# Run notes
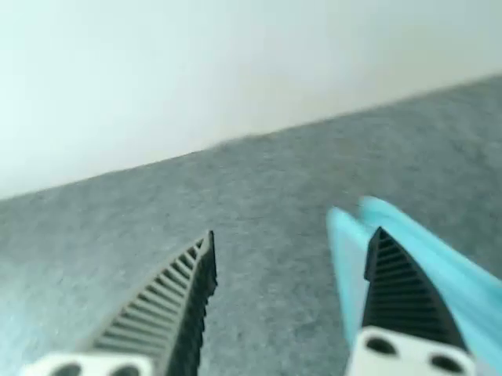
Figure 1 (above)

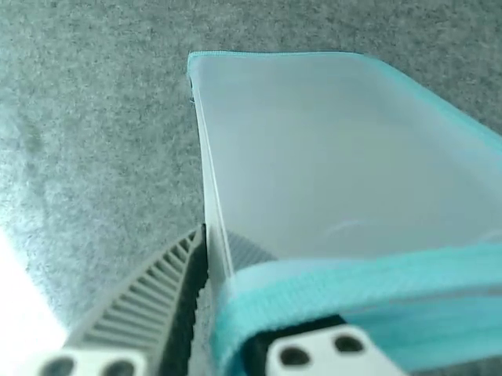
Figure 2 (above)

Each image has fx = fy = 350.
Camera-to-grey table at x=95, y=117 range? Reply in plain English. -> I'd say 226 mm.
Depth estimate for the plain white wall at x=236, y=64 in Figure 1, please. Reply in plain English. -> Around 360 mm.
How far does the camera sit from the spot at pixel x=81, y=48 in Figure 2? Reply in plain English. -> Looks like 230 mm.
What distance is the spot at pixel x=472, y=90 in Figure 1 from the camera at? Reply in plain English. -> I'd say 421 mm.
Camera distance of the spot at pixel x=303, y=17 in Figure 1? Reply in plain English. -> 336 mm.
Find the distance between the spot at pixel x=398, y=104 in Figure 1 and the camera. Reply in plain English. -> Its depth is about 422 mm.
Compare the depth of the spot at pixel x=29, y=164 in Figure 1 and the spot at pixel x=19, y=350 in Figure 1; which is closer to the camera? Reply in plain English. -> the spot at pixel x=19, y=350 in Figure 1
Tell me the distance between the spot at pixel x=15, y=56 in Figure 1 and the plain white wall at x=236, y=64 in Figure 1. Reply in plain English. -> It comes to 200 mm.
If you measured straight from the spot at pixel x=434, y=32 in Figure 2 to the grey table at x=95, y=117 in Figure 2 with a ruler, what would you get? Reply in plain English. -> That's roughly 231 mm.
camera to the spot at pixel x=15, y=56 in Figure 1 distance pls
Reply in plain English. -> 313 mm.
